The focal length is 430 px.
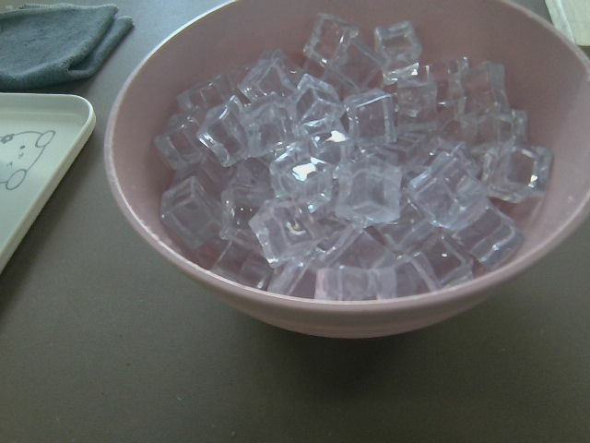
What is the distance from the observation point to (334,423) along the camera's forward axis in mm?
192

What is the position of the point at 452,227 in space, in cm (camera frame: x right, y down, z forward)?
(6.5, 0.1, 17.9)

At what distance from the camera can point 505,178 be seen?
188mm

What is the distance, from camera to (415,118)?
0.222 metres

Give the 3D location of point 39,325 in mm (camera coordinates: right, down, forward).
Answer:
(-142, 56, 236)

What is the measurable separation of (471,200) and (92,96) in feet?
1.033

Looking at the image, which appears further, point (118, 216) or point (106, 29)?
point (106, 29)

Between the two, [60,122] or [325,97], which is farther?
[60,122]

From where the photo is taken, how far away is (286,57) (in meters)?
0.238

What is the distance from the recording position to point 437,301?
0.388 ft

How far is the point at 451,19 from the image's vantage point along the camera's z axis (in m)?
0.226

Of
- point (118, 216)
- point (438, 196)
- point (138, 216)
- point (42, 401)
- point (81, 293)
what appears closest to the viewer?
point (138, 216)

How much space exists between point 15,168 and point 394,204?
280 mm

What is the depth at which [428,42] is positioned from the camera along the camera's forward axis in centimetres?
23.7

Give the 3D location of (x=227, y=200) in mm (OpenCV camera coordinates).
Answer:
(-32, -11, 198)

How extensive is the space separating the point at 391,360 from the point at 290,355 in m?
0.049

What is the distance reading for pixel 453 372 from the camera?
20.0 centimetres

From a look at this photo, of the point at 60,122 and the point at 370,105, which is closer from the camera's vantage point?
the point at 370,105

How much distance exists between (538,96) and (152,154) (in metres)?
0.183

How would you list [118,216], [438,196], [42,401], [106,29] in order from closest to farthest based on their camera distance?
[438,196]
[42,401]
[118,216]
[106,29]

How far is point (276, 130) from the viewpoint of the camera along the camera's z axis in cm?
20.6

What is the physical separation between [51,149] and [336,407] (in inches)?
10.78

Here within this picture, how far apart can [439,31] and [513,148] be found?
8.4cm
